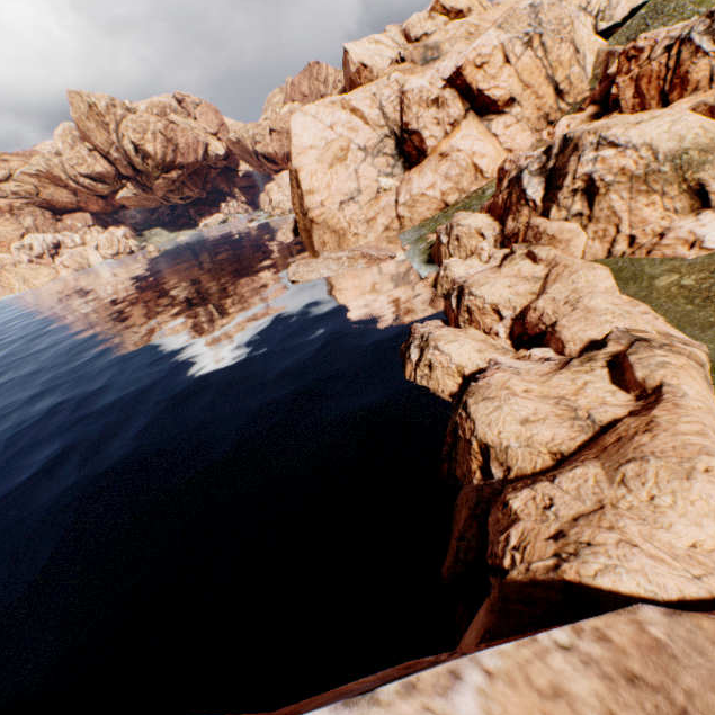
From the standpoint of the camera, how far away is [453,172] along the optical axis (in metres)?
48.6

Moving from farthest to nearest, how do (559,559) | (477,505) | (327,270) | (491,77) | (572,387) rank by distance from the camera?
(491,77)
(327,270)
(572,387)
(477,505)
(559,559)

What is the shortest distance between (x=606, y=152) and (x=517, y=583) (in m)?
25.4

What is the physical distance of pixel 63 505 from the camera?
1900 centimetres

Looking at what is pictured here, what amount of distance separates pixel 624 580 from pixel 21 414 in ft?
134

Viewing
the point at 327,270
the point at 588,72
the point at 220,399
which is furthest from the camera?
the point at 588,72

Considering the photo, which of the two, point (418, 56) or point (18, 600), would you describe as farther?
point (418, 56)

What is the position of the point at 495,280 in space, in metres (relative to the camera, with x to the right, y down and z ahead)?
(8.27, -4.58, 21.55)

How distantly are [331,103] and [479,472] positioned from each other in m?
64.4

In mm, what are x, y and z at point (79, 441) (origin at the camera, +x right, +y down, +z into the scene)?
(-18720, 5677, 24212)

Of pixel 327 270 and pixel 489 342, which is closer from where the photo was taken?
pixel 489 342

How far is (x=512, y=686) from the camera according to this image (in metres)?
4.46

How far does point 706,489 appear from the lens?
680cm

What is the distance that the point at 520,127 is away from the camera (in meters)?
50.1

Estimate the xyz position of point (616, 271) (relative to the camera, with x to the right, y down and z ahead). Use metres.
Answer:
(14.95, -4.95, 20.83)

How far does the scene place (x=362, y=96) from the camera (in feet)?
185

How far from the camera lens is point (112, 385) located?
31.0 metres

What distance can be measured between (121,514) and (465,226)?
102 feet

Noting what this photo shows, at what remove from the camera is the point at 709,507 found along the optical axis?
260 inches

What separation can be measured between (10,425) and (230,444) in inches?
906

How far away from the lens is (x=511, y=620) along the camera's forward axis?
6.32m

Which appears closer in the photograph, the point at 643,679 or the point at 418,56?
the point at 643,679

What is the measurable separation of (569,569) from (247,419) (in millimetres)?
18402
